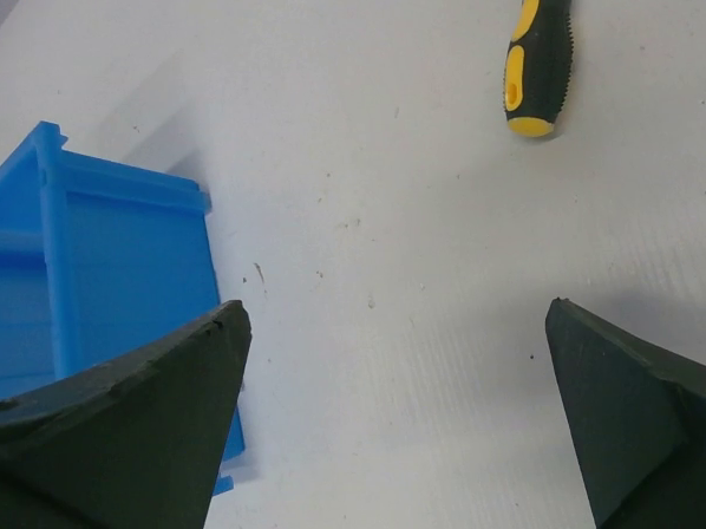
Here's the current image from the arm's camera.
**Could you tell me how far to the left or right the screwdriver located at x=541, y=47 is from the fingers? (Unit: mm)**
right 61 mm

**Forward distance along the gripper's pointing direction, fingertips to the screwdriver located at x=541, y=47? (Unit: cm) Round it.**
roughly 13 cm

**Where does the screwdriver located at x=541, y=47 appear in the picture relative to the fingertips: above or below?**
above

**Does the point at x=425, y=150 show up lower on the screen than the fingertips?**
no

